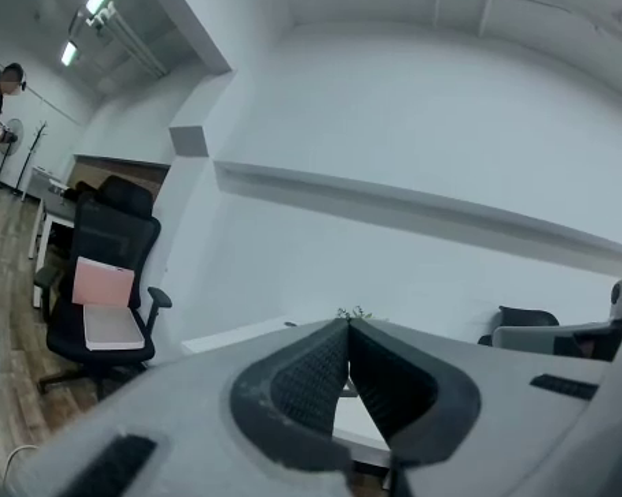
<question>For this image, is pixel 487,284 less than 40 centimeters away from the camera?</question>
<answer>no</answer>
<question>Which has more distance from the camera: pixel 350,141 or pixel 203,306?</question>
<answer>pixel 203,306</answer>
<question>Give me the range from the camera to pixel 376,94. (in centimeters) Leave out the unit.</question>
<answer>92.8</answer>
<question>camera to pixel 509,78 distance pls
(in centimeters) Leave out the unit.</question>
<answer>66.6</answer>
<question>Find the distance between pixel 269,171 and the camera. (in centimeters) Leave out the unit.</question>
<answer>111.0</answer>
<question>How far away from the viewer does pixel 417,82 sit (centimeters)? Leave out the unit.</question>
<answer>86.2</answer>
